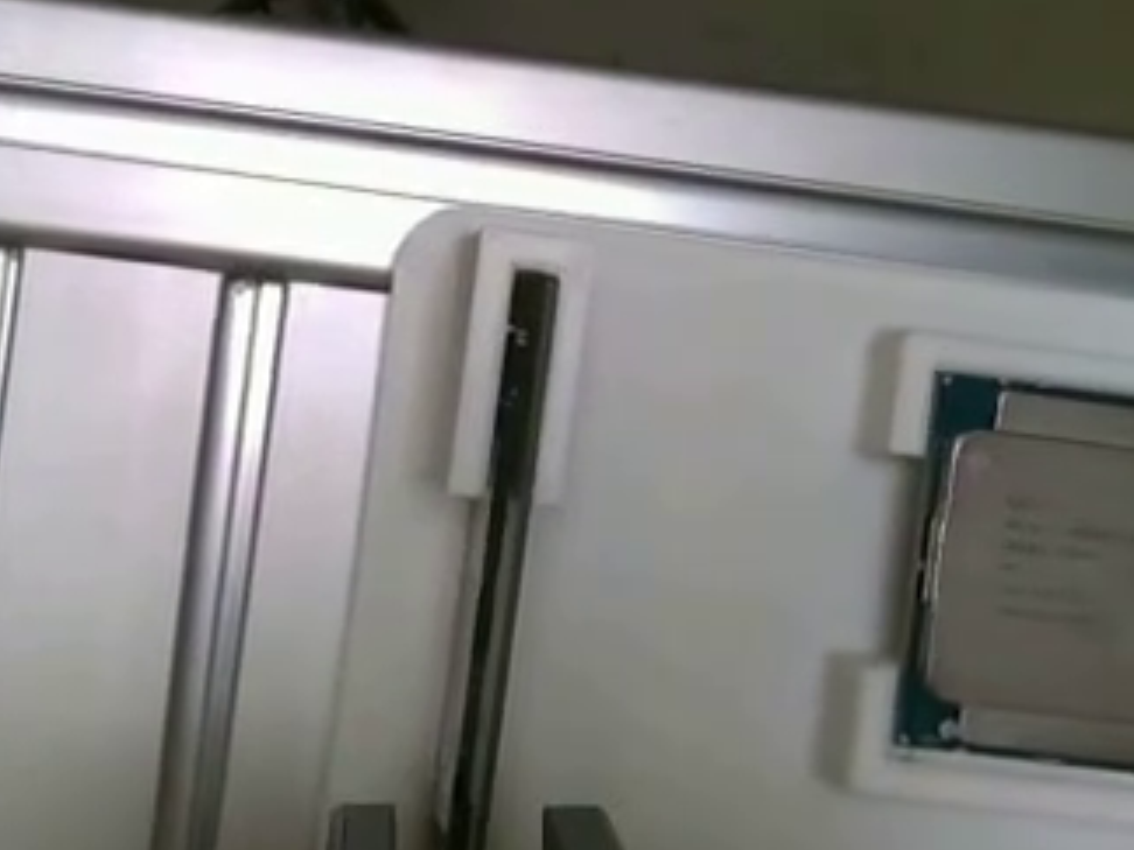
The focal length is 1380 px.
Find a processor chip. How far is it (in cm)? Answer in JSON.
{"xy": [1079, 536], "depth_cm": 18.7}
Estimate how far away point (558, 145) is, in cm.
20.9
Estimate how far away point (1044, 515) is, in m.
0.19
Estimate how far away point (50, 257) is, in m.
0.21
